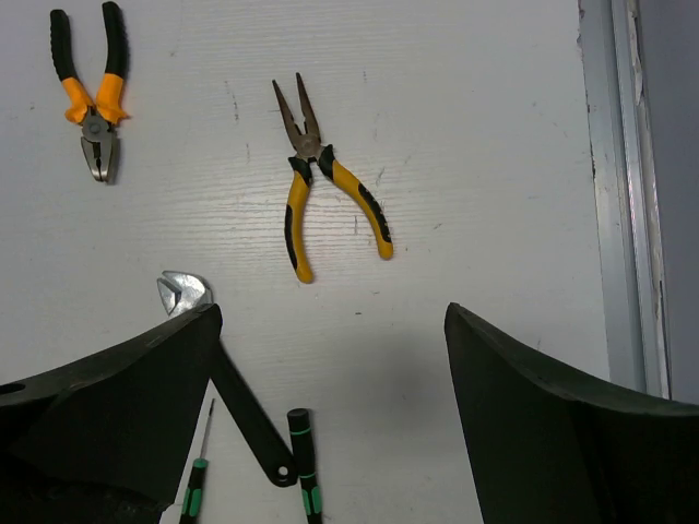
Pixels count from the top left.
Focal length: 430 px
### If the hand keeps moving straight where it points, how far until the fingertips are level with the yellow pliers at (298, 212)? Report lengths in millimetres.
156 millimetres.

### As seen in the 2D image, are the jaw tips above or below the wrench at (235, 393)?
Above.

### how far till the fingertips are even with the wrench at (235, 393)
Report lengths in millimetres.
51 millimetres.

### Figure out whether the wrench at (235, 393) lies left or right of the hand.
Left.

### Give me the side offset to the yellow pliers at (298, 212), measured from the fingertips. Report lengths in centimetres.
Left: 3.4 centimetres.

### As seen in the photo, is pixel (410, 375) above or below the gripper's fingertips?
Below.

